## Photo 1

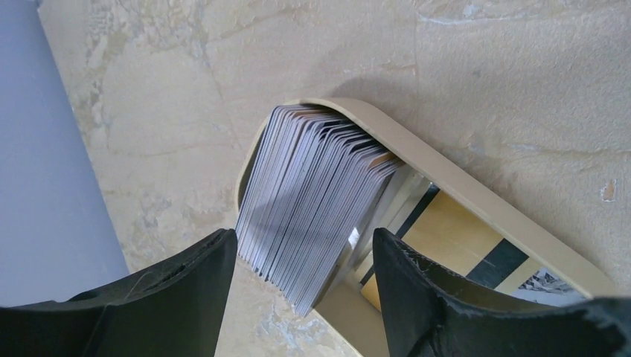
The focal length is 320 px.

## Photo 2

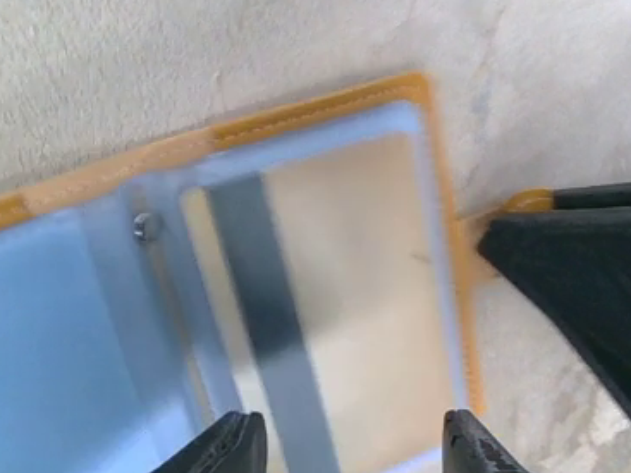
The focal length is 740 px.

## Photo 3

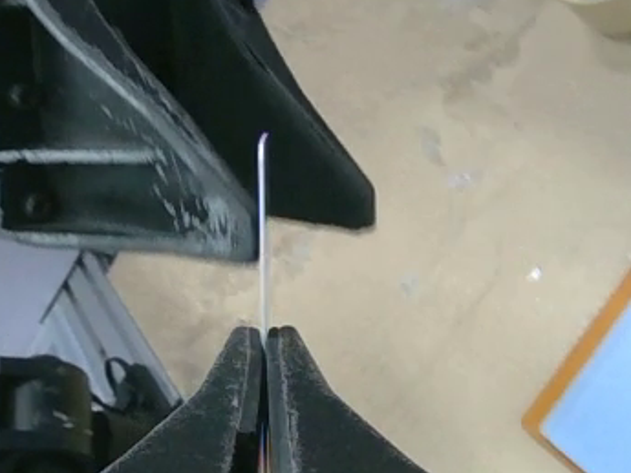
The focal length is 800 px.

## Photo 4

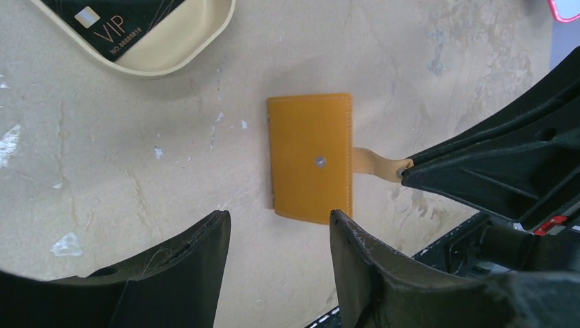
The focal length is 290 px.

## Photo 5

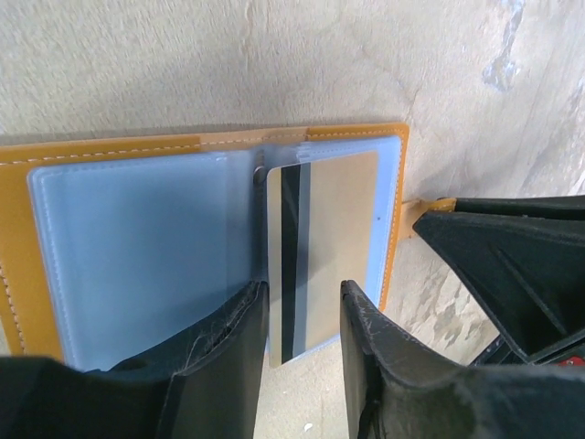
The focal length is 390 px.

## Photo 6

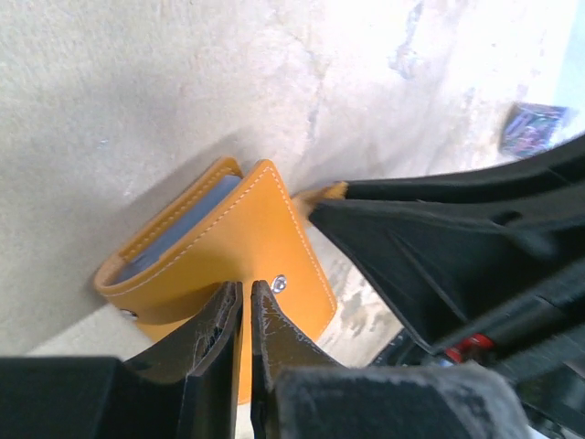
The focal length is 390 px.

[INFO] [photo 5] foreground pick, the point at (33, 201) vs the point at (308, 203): the point at (33, 201)
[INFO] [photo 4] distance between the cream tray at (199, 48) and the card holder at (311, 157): 4.4 inches
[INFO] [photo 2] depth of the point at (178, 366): 6.9 inches
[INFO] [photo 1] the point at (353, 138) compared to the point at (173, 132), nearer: the point at (353, 138)
